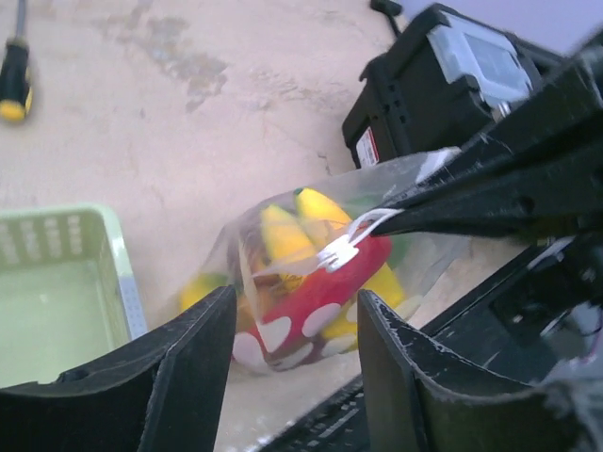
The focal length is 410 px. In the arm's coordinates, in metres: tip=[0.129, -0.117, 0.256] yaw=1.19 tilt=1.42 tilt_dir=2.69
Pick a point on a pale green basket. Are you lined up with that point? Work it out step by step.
Pale green basket: pixel (26, 305)
Going straight down, the gripper lands at: (187, 402)
Gap right in the picture ~ -0.140 m
Gap up in the picture ~ 0.064 m
Picture right, in the arm's axes = (cos(yaw), sin(yaw)) = (cos(1.19), sin(1.19)) = (0.372, 0.928)
Picture up, in the arm's axes = (-sin(yaw), cos(yaw)) = (-0.928, 0.372)
Move = gap right * picture right + gap up * picture up = -0.140 * (0.372, 0.928) + 0.064 * (-0.928, 0.372) = (-0.111, -0.106) m
Goal = tip + move = (0.129, -0.117) + (-0.111, -0.106) = (0.018, -0.223) m
Distance to move = sqrt((-0.111)**2 + (-0.106)**2) = 0.153 m
Lined up (within 0.02 m)? 0.153 >= 0.02, so no
